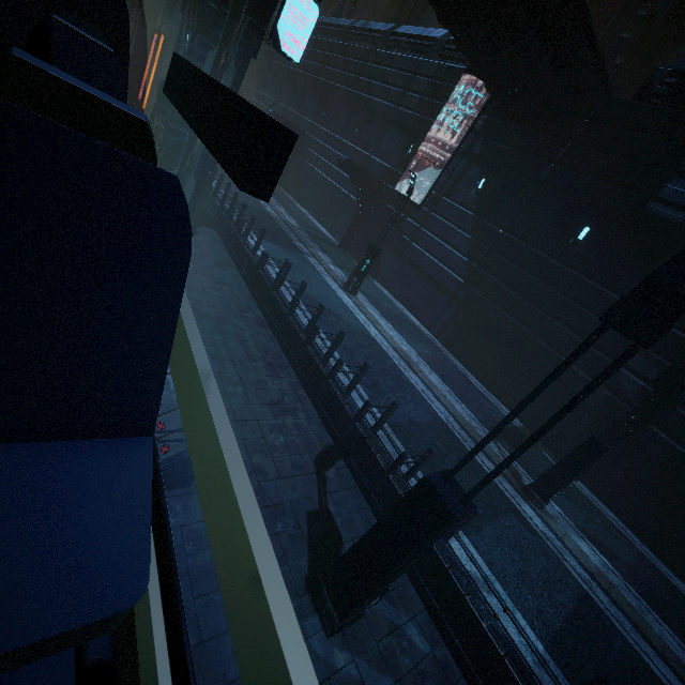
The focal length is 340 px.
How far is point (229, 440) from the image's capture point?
113cm

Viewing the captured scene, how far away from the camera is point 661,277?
102 inches

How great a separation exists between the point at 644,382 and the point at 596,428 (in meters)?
2.23

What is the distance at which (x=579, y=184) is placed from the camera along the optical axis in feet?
45.5

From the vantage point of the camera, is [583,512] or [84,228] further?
[583,512]

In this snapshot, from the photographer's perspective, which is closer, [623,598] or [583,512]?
[623,598]

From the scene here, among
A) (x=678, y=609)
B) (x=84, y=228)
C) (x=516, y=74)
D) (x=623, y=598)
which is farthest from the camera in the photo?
(x=516, y=74)

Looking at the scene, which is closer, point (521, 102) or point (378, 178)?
point (521, 102)

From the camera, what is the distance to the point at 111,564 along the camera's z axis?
0.70 meters

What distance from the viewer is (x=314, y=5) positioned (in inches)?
341

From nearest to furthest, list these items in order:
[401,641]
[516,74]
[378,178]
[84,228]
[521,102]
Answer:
[84,228] → [401,641] → [516,74] → [521,102] → [378,178]

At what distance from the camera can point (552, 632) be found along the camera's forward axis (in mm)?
6168

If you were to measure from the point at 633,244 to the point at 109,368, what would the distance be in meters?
16.6

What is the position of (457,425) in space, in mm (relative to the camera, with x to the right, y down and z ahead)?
(3685, 2656, 10969)

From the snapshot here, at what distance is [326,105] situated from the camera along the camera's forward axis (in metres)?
27.9

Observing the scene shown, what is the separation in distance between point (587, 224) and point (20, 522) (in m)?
17.2

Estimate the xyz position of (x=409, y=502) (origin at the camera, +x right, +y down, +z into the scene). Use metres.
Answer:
(0.71, 1.69, 3.62)

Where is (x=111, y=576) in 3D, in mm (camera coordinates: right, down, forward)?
(-460, 467, 684)

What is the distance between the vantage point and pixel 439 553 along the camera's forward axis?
5203 mm

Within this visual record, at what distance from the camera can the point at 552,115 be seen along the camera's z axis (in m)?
14.2

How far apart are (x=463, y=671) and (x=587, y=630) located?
383cm

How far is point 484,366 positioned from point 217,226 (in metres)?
13.0

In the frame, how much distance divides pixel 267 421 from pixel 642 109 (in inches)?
679
